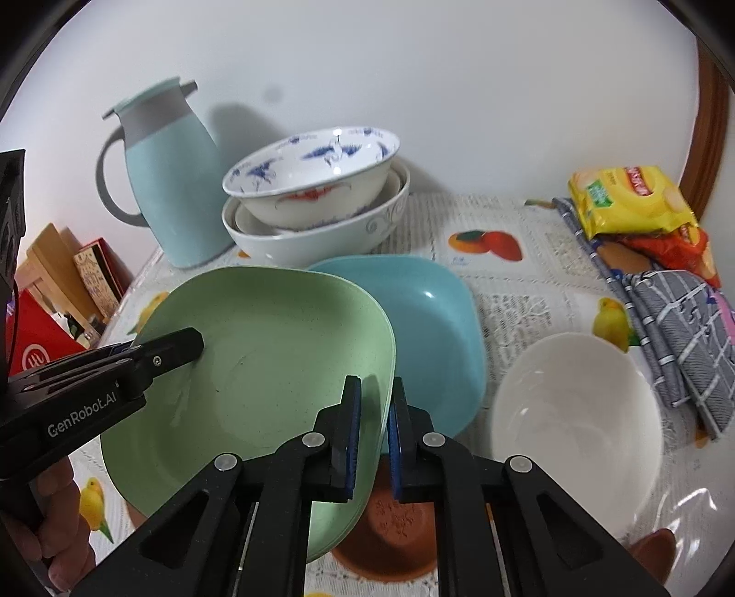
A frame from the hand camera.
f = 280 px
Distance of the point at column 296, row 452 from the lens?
Approximately 2.8 inches
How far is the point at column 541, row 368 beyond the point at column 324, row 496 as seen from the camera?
Approximately 3.0 inches
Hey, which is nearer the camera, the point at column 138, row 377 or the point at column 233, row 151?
The point at column 138, row 377
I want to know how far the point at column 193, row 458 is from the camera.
Approximately 4.5 inches
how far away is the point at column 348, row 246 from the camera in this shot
Approximately 8.8 inches
